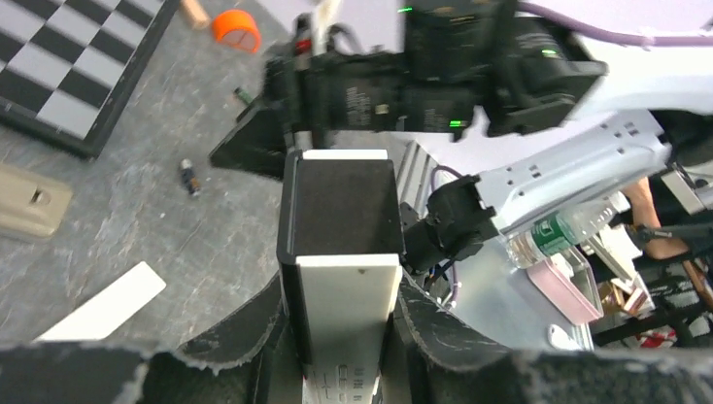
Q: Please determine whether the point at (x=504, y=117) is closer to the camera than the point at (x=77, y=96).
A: Yes
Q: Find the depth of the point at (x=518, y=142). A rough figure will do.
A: Around 31 in
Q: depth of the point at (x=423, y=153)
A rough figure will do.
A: Around 33 in
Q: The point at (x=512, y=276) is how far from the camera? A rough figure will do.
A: Around 32 in
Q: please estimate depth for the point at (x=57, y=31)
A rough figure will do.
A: Around 15 in
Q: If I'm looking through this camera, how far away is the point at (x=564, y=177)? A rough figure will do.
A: Around 18 in
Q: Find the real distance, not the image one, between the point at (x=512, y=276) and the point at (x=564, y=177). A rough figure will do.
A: Around 16 in
